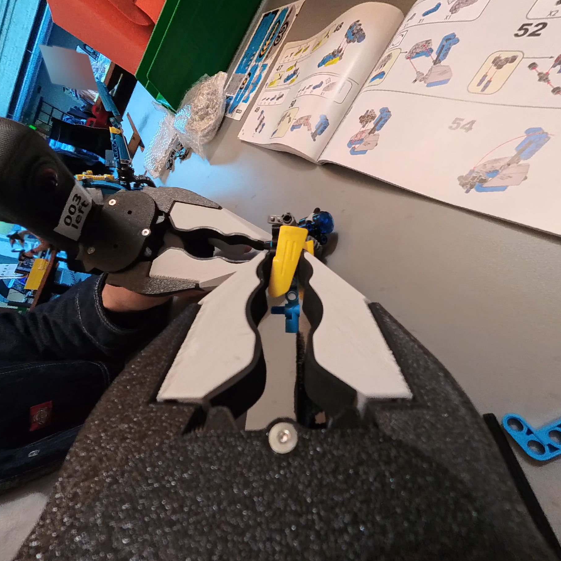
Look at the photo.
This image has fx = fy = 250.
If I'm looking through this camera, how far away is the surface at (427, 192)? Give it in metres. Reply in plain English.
In camera coordinates, the surface at (427, 192) has a depth of 0.146 m.
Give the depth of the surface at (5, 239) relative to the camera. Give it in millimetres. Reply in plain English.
Seen from the camera, the surface at (5, 239) lies at a depth of 4549 mm.
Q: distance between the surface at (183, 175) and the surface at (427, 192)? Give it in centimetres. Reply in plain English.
The direct distance between the surface at (183, 175) and the surface at (427, 192) works out to 45.3 cm.
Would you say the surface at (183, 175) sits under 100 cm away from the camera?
yep
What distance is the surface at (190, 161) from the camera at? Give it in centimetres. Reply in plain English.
Relative to the camera, the surface at (190, 161) sits at a depth of 47.3 cm.
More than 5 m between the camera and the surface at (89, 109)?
nope
